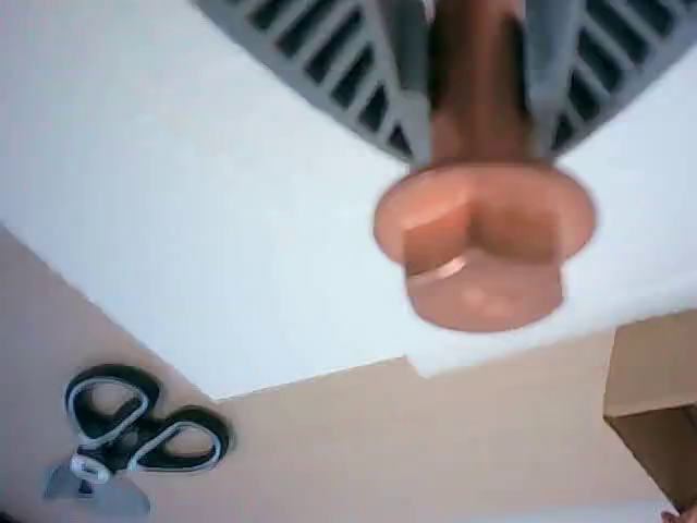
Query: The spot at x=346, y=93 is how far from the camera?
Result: 7.8 cm.
